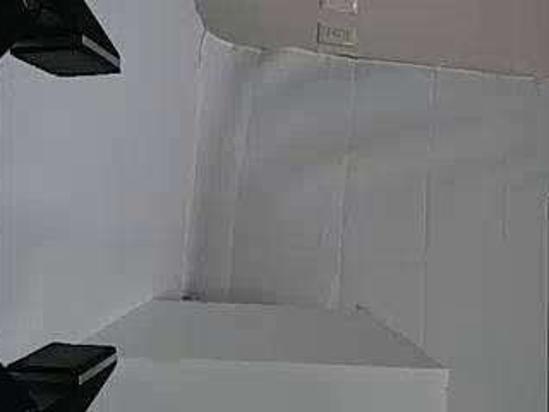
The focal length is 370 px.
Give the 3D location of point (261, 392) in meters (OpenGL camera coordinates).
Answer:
(-0.013, -0.191, -0.378)

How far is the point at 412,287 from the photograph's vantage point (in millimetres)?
977

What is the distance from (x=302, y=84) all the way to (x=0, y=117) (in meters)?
0.84

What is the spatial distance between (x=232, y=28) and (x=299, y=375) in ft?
3.71

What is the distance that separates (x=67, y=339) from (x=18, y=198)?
174mm

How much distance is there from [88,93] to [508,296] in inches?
42.74

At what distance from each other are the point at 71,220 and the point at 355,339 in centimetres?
37.2

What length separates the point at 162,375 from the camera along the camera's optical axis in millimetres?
378

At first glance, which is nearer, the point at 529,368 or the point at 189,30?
the point at 189,30

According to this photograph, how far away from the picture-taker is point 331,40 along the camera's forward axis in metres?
1.22

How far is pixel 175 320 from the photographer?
54.5cm

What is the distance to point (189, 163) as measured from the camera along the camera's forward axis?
3.068ft

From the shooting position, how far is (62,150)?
381 mm

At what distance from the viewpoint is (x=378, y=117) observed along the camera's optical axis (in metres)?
1.03

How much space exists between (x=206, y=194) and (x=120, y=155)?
465 millimetres

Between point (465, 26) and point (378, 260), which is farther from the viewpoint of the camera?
point (465, 26)

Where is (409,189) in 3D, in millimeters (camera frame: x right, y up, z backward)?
(374, 45, -1008)

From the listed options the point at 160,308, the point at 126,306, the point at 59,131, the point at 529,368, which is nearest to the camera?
the point at 59,131

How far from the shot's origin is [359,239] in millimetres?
988

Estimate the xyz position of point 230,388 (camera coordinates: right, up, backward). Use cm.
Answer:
(-4.4, -18.7, -37.8)

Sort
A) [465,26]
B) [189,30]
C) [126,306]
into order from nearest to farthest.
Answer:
1. [126,306]
2. [189,30]
3. [465,26]

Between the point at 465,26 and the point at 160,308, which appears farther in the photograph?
the point at 465,26

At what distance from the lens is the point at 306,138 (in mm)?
1016
